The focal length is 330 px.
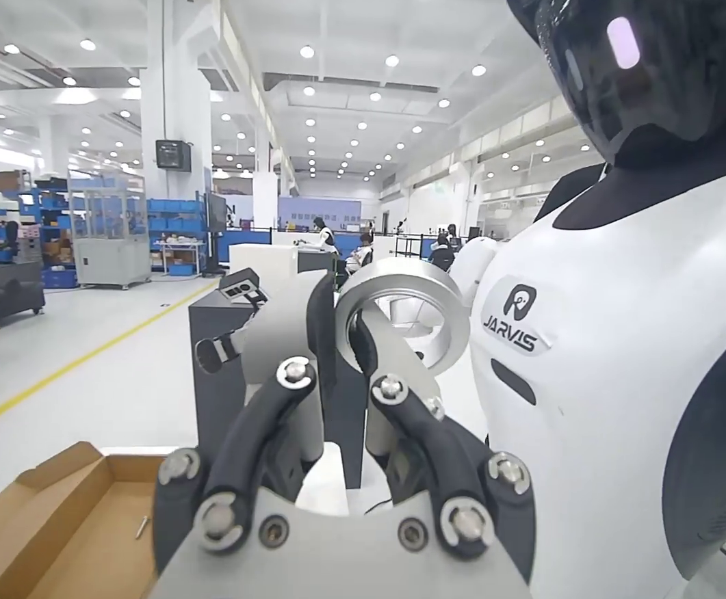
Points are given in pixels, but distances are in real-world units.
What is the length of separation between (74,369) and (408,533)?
338.9 cm

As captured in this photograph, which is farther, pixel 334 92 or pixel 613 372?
pixel 334 92

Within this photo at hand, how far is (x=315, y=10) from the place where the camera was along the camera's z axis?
17.574 feet

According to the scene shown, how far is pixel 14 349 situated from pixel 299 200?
6.074 m

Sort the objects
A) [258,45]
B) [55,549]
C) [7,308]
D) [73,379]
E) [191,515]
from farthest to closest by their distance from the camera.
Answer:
[258,45] → [7,308] → [73,379] → [55,549] → [191,515]

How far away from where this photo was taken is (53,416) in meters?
1.848

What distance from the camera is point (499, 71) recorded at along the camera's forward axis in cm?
664.5

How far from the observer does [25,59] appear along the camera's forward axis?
5194mm

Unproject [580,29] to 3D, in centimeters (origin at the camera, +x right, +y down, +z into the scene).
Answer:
(17.7, -21.9, 25.9)

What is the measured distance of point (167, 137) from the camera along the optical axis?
5.323m

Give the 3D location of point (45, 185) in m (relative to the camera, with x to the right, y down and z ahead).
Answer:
(-5.703, -2.062, 5.284)

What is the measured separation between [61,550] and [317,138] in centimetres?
878.2

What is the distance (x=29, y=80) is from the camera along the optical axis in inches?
217.54

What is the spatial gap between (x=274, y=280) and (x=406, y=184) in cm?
755.2

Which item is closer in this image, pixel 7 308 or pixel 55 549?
pixel 55 549

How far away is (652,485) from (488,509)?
23.2cm

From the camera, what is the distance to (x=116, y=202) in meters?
5.352

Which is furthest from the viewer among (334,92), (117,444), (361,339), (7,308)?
(334,92)

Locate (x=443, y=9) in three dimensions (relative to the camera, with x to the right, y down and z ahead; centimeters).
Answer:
(133.3, -477.5, 527.8)

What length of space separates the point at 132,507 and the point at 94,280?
6.360 meters

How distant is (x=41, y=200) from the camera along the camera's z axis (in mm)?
5305

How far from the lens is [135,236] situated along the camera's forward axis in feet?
18.655

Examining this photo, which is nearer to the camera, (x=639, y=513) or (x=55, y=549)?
(x=639, y=513)
